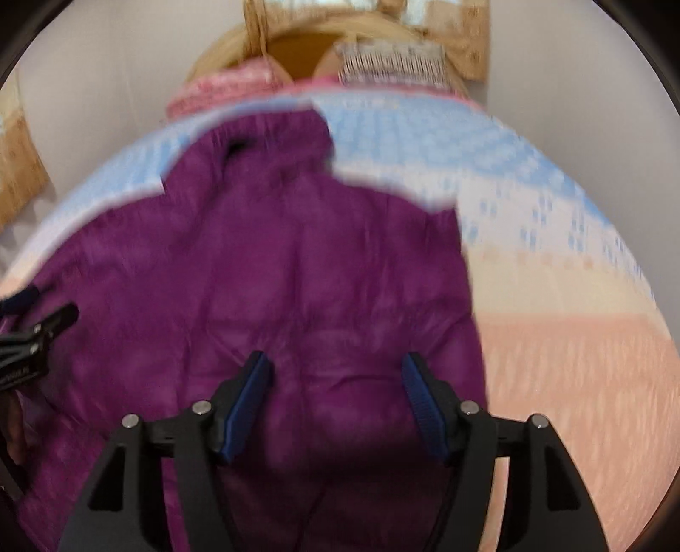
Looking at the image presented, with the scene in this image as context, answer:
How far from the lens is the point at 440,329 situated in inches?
4.87

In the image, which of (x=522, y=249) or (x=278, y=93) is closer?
(x=522, y=249)

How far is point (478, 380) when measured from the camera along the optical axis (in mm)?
107

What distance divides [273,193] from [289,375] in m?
0.164

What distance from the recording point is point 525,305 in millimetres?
161

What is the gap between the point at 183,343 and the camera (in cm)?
12.2

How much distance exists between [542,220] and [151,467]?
377 mm

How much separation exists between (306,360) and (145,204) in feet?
0.905

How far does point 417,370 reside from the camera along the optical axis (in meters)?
0.095

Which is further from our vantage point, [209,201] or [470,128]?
[470,128]

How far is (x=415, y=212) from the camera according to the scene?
19.4 cm

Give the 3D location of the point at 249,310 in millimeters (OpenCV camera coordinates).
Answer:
(-45, 12, 136)

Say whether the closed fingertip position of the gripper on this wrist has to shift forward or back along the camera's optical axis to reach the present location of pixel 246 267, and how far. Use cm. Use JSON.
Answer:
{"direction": "forward", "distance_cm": 2.8}

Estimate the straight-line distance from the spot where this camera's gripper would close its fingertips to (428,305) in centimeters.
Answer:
5.7

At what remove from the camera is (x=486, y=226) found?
224 mm

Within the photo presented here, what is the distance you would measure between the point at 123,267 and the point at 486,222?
0.343 metres

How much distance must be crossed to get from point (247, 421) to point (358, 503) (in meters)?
0.060

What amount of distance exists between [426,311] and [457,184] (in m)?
0.226

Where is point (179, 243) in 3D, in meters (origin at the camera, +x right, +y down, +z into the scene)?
(-0.127, -0.036, 0.188)

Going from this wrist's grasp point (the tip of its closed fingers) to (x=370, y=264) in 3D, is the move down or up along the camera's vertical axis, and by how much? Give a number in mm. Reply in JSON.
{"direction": "up", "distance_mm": 51}

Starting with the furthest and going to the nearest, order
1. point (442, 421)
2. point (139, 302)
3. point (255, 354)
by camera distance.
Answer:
point (139, 302) > point (255, 354) > point (442, 421)

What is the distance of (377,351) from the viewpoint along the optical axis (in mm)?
120

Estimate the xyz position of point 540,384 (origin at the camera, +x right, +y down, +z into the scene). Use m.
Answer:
(0.136, 0.063, 0.120)

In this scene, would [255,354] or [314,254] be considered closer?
[255,354]

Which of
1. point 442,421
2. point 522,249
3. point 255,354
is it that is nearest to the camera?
point 442,421

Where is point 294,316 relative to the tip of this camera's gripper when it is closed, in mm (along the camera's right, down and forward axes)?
(-21, -22, 4)

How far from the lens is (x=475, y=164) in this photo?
31.9cm
